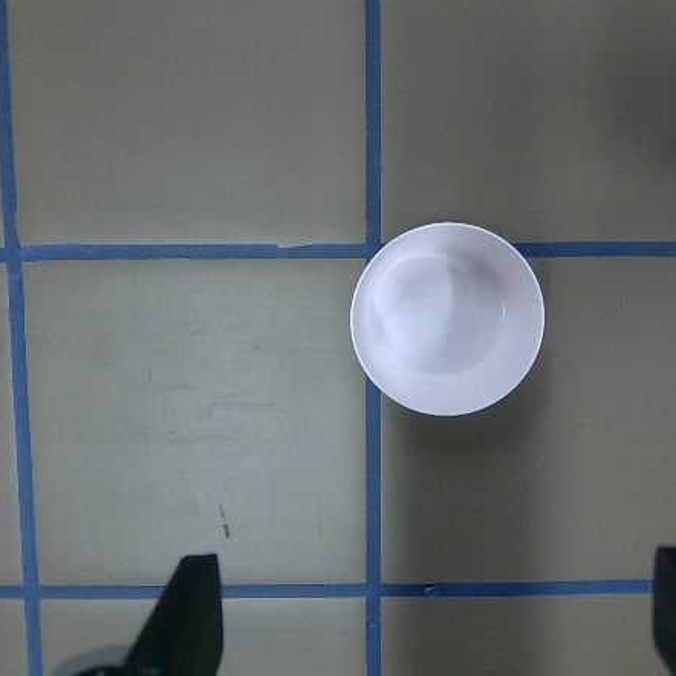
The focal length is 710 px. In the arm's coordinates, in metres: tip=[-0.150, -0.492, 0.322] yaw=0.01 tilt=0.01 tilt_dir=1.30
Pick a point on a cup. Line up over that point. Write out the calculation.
Cup: pixel (445, 315)
Spot straight below the gripper: (394, 353)
Gap right in the picture: about 0.034 m
Gap up in the picture: about 0.025 m
Picture right, in the arm's axes = (cos(yaw), sin(yaw)) = (cos(0.01), sin(0.01)) = (1.000, 0.010)
Picture up, in the arm's axes = (-sin(yaw), cos(yaw)) = (-0.010, 1.000)
Move = gap right * picture right + gap up * picture up = 0.034 * (1.000, 0.010) + 0.025 * (-0.010, 1.000) = (0.034, 0.025) m
Goal = tip + move = (-0.150, -0.492) + (0.034, 0.025) = (-0.116, -0.467) m
Distance to move = sqrt(0.034^2 + 0.025^2) = 0.042 m
Already lined up (within 0.02 m)? 0.042 >= 0.02, so no
